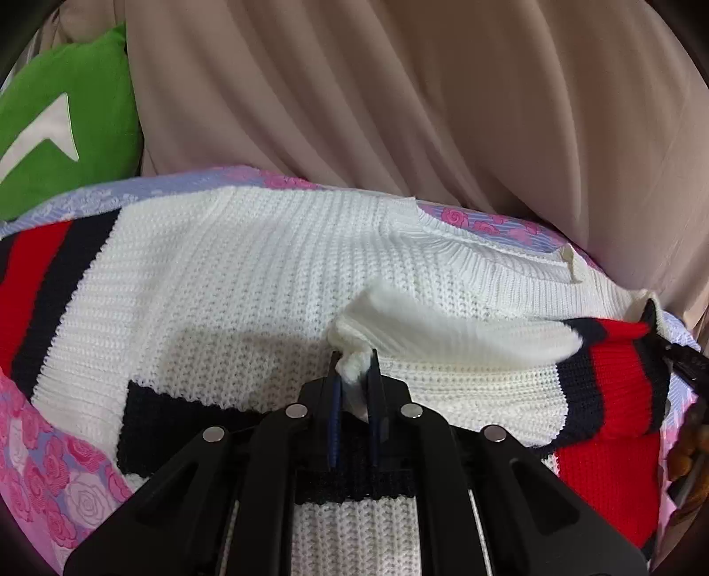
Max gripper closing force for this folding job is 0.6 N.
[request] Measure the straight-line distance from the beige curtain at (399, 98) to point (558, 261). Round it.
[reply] Best guess: 21 cm.
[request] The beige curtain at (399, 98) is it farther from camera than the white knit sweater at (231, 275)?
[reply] Yes
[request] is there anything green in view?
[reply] Yes, a green cushion.
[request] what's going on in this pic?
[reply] A black two-jaw gripper is pinching a white knit sweater with black and red stripes, laid on a floral cover in front of beige draped fabric.
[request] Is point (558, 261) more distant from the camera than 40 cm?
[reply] No
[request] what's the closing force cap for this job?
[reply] The closing force is capped at 0.6 N.
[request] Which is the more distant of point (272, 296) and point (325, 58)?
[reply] Point (325, 58), it's more distant.
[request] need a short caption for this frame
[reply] Gripper folding a striped knit sweater
